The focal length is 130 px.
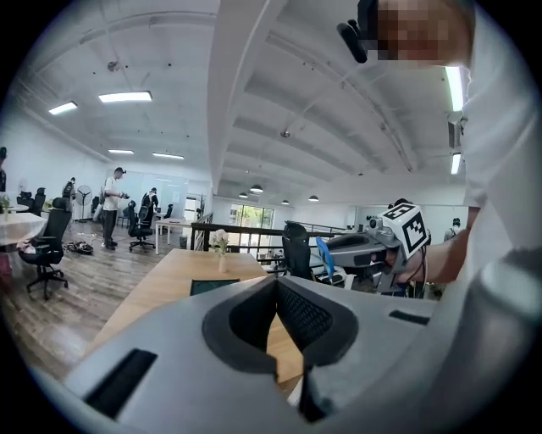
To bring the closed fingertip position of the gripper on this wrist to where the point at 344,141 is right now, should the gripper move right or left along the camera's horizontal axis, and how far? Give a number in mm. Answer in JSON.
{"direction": "right", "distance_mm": 2018}

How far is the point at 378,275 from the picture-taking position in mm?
177

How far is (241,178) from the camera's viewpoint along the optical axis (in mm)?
5943

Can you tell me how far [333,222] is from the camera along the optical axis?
6190 millimetres

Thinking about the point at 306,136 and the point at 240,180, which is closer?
the point at 306,136

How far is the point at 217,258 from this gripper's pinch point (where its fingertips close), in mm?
1125

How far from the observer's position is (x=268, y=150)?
15.228ft

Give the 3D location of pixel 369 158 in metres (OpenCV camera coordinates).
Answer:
(3.439, -2.012, 3.687)

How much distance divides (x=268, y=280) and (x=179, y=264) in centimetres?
100.3

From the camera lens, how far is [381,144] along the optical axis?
113.86 inches

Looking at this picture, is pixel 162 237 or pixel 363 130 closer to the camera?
pixel 363 130

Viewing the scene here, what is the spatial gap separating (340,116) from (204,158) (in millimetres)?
5246

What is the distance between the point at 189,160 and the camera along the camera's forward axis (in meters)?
4.716

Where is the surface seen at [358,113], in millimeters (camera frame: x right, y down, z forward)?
(1939, -2295, 2106)

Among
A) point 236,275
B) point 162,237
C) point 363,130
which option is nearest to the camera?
point 236,275

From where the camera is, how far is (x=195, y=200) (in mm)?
5007

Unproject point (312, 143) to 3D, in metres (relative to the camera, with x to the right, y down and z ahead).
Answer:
(1.341, -2.422, 3.934)

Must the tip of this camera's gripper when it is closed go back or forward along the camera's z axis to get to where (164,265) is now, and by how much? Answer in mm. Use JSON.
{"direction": "forward", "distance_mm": 588}

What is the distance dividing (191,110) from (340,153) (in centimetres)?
494.0

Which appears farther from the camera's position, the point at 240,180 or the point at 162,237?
the point at 240,180

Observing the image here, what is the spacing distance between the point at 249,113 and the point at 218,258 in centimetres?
351.0

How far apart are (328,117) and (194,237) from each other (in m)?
3.648

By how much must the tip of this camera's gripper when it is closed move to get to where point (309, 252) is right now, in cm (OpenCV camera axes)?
(29.9, 25.9, 91.0)

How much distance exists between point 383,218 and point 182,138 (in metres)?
5.863

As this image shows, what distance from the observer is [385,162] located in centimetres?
377.5

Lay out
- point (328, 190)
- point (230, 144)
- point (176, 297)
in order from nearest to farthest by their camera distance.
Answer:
point (176, 297) < point (230, 144) < point (328, 190)

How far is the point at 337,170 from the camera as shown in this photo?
213.66 inches
